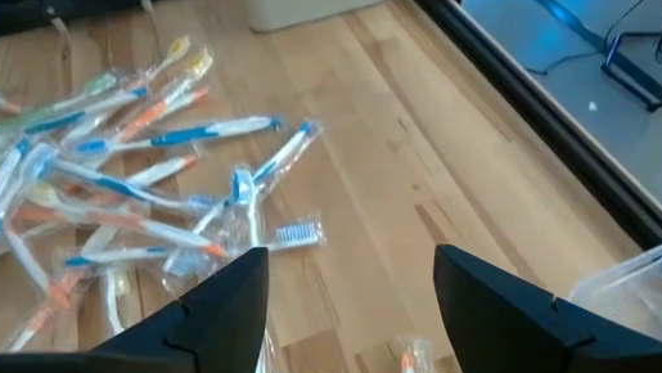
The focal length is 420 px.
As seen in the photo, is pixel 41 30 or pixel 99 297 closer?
pixel 99 297

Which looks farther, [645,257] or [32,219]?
[32,219]

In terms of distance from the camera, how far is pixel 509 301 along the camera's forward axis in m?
0.07

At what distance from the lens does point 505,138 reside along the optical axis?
0.38 meters

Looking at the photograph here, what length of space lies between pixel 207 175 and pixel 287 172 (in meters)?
0.07

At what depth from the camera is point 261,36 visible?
47.5cm

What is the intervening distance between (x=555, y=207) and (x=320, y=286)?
0.654 feet

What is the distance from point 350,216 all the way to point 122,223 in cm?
17.7

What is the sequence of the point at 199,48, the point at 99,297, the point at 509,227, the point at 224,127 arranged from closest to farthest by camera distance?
the point at 99,297, the point at 509,227, the point at 224,127, the point at 199,48

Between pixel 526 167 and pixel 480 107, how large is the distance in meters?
0.08

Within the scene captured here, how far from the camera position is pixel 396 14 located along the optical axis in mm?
495

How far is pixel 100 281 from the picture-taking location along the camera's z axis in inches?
11.92

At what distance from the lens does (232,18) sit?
19.62 inches

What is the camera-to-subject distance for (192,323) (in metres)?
0.06

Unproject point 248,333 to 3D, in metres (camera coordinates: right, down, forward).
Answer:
(-0.017, 0.029, 0.083)

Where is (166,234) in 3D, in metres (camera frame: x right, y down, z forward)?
(-0.119, 0.035, 0.297)

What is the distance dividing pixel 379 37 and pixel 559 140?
21.8 cm

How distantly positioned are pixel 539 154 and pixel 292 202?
22.0cm

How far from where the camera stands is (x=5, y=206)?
0.30 metres

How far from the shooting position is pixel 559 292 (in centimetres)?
29.7

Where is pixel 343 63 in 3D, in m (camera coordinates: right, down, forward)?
(0.013, -0.131, 0.446)

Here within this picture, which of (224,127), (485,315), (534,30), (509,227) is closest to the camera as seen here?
(485,315)
